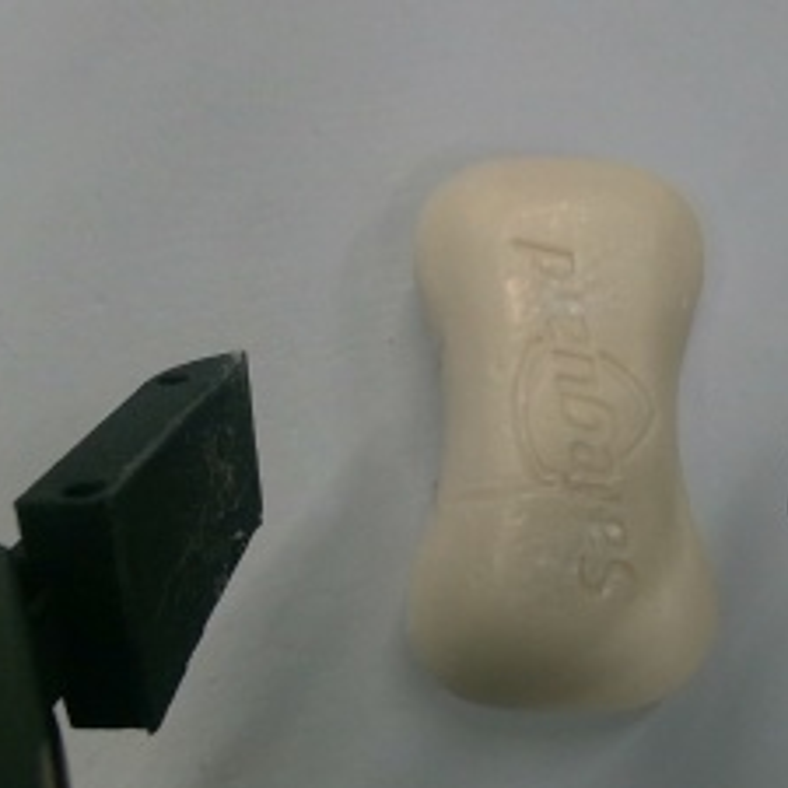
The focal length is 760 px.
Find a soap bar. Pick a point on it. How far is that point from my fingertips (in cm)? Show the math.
Where the fingertips would meet: at (513, 387), depth ≈ 10.8 cm
Soap bar: at (565, 590), depth ≈ 11.7 cm
Forward = object depth - fingertip depth = 11.7 - 10.8 = 0.9 cm
Right of the fingertips ≈ 0.8 cm
Down from the fingertips ≈ 3.1 cm
Total distance = √(forward² + right² + down²) = √(0.9² + 0.8² + 3.1²) = 3.3 cm
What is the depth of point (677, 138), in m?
0.162
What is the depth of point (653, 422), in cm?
12.2
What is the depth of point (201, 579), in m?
0.089
